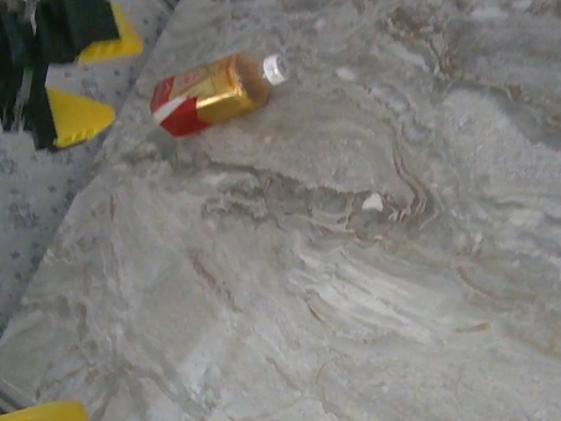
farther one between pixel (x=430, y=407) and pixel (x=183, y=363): pixel (x=183, y=363)
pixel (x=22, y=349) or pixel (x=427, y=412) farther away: pixel (x=22, y=349)
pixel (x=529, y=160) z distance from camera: 0.365 m
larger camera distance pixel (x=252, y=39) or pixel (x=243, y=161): pixel (x=252, y=39)
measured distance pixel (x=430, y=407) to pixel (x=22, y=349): 0.558 m
